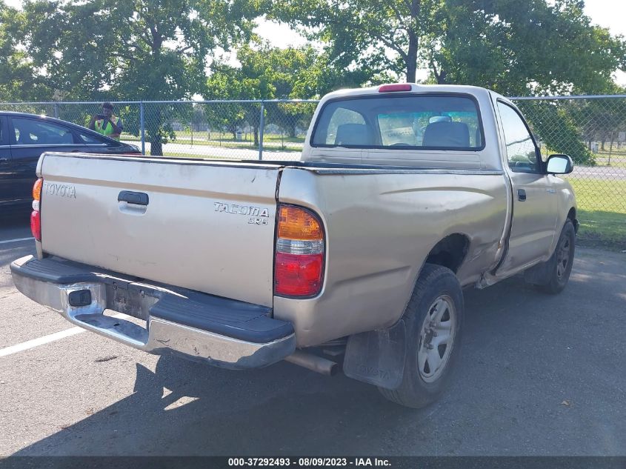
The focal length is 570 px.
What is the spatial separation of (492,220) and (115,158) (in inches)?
98.2

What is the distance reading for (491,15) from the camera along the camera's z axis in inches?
468

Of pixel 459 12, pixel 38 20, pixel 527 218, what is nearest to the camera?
pixel 527 218

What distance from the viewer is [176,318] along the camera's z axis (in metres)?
2.60

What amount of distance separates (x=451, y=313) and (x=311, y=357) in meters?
1.16

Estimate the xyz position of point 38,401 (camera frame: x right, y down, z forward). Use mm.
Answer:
(-1624, 988, 3393)

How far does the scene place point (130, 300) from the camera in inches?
122

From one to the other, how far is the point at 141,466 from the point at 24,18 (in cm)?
2331

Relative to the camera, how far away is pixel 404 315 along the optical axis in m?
3.14

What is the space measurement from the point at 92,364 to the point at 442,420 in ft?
7.76

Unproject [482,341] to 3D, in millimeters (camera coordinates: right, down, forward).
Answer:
(1368, 860, 4617)

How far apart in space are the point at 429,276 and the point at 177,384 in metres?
1.76

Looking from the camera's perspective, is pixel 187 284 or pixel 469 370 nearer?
pixel 187 284

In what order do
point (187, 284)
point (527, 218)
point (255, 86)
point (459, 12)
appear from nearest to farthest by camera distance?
point (187, 284), point (527, 218), point (459, 12), point (255, 86)

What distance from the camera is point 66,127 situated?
28.4ft

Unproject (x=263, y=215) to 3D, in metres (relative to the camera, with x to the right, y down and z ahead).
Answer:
(-0.22, -0.08, 2.56)

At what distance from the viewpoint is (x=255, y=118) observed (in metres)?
12.8

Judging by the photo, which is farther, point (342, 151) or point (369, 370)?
point (342, 151)

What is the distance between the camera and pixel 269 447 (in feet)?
9.71

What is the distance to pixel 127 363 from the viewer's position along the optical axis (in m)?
4.00

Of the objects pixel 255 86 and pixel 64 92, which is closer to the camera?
pixel 64 92

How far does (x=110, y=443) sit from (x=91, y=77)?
20629 mm

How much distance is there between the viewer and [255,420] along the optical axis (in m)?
3.25
